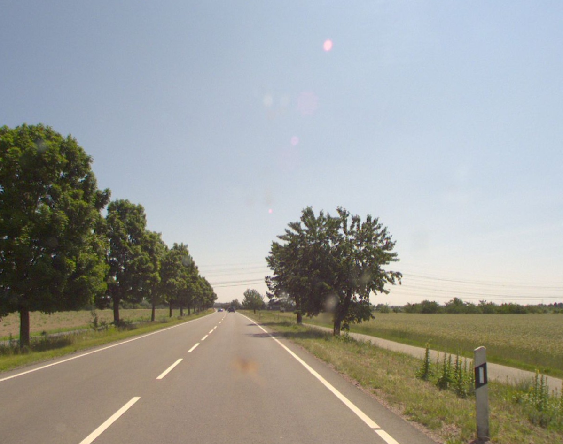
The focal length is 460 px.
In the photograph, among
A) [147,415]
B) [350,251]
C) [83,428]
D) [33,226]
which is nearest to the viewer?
[83,428]

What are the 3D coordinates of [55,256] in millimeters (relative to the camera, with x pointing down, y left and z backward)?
(1448, 10144, -19568)

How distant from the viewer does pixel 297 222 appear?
30218 millimetres

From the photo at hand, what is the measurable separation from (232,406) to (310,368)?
184 inches

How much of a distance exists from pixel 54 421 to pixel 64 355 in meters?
9.43

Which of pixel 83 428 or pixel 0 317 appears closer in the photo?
pixel 83 428

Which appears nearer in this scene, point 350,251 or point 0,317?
point 0,317

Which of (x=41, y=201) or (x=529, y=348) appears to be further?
(x=529, y=348)

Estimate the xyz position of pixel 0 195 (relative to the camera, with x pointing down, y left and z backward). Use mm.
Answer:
(-980, 10437, -16375)

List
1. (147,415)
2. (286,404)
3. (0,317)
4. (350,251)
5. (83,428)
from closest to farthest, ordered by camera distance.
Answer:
(83,428) < (147,415) < (286,404) < (0,317) < (350,251)

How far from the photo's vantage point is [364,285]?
2614 centimetres

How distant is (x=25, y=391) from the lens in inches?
300

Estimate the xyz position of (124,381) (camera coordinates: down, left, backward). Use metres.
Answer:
(3.27, 3.28, -8.86)

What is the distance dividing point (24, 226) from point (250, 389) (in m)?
12.6

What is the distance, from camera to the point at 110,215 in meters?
33.0

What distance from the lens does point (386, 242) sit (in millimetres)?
28169

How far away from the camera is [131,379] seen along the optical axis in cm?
904

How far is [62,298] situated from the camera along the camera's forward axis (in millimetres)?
18610

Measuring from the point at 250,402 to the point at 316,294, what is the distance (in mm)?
18242

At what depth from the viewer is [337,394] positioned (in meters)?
7.65

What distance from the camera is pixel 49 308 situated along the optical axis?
17.4 meters

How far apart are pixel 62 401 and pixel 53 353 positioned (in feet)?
28.8

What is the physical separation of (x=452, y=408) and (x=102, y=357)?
34.1 feet
